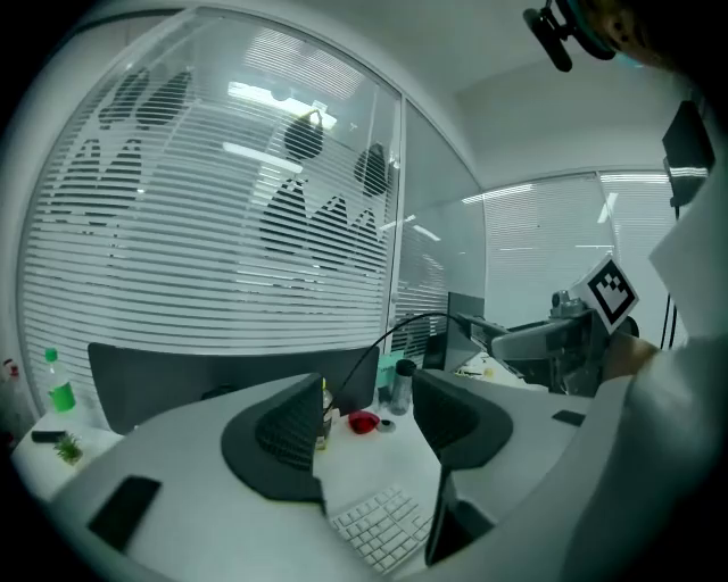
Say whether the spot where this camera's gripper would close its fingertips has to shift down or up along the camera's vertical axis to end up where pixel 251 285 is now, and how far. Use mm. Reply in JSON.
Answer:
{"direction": "up", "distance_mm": 66}

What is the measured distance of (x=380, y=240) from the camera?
657mm

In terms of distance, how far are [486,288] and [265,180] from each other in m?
1.777

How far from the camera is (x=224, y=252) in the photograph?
349mm

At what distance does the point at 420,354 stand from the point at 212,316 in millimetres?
847

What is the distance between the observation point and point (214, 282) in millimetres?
332

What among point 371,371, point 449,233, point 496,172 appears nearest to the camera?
point 371,371

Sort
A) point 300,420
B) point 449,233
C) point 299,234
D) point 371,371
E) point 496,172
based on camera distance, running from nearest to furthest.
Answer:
point 300,420 < point 299,234 < point 371,371 < point 449,233 < point 496,172

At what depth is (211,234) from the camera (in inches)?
12.78

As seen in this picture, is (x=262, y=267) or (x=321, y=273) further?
(x=321, y=273)

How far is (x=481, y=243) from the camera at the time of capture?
53.24 inches

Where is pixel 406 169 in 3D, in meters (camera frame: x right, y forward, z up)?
(0.201, 0.705, 0.576)

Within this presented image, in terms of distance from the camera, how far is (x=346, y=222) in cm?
57.2

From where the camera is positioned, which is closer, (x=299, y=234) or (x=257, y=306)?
(x=257, y=306)

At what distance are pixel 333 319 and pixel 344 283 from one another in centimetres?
12.4

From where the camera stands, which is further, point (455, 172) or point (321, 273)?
point (455, 172)

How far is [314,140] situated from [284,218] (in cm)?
32.2

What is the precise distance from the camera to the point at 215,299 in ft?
1.100

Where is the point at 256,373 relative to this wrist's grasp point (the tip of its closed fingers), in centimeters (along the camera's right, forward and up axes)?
(-25.3, 22.1, -13.5)

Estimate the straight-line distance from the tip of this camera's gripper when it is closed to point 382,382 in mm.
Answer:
543

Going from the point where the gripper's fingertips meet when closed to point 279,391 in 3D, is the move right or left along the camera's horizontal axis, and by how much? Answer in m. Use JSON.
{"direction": "left", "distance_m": 0.043}

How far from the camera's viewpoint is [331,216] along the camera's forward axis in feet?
1.764

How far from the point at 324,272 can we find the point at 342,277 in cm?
6.7

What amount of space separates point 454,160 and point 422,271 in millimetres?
1027

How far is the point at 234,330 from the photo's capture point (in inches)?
14.11

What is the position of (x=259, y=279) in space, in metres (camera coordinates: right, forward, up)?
(-0.270, 0.405, 0.031)

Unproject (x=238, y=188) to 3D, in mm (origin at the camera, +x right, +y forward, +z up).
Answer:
(-336, 356, 275)
